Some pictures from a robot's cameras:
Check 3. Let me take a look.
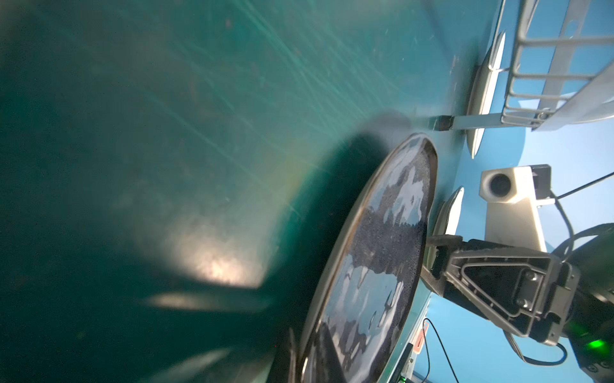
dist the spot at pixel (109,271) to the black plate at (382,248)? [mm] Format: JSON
{"answer_mm": 134}
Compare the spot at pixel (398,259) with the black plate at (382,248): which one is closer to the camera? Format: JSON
{"answer": "black plate at (382,248)"}
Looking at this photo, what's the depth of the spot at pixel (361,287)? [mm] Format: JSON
{"answer_mm": 128}
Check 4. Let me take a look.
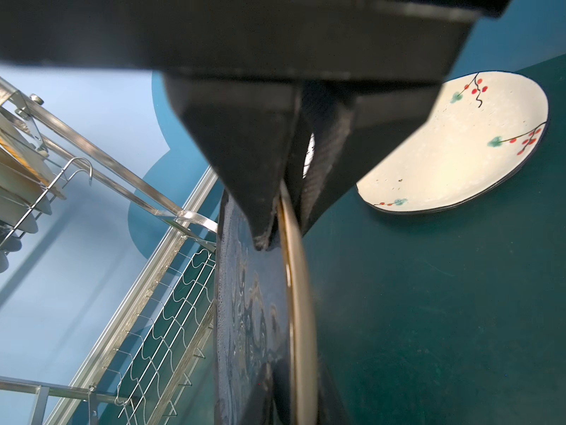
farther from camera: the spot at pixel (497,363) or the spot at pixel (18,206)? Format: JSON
{"answer": "spot at pixel (18,206)"}
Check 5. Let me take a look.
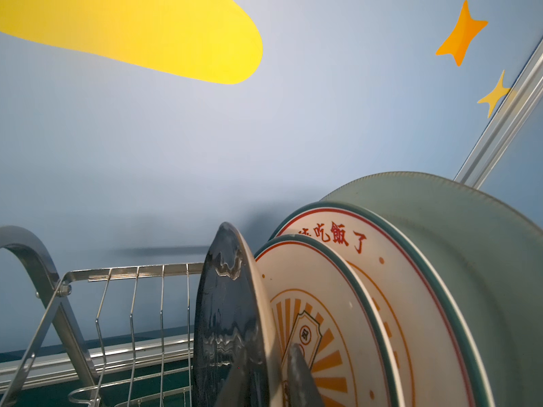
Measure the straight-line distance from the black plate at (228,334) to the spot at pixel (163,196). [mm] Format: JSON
{"answer_mm": 223}
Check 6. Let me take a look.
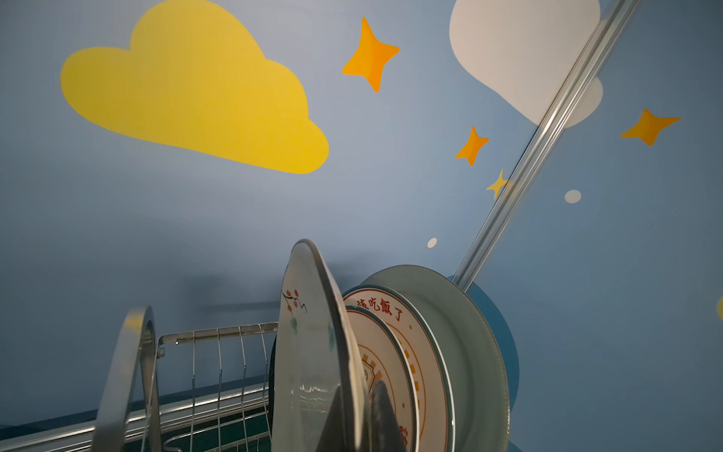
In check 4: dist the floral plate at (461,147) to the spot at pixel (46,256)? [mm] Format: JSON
{"answer_mm": 678}
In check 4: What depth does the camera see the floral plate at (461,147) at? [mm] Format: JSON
{"answer_mm": 266}
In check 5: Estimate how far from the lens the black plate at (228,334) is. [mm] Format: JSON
{"answer_mm": 121}
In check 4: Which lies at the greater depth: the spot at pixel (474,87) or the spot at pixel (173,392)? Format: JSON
{"answer": "spot at pixel (173,392)"}
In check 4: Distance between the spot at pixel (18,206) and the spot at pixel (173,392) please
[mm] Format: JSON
{"answer_mm": 301}
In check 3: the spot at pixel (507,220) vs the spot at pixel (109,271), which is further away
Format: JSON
{"answer": "spot at pixel (507,220)"}
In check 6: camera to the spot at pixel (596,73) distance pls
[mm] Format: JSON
{"answer_mm": 477}
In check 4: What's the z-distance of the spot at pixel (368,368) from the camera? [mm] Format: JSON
{"answer_mm": 205}
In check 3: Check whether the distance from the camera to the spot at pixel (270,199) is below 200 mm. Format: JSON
{"answer": true}
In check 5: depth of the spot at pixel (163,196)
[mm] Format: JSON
{"answer_mm": 295}
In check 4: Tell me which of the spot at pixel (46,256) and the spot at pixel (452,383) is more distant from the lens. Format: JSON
{"answer": "spot at pixel (46,256)"}
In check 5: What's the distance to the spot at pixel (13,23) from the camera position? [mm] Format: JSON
{"answer_mm": 193}
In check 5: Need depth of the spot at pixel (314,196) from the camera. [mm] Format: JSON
{"answer_mm": 380}
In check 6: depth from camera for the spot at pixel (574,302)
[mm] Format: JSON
{"answer_mm": 497}
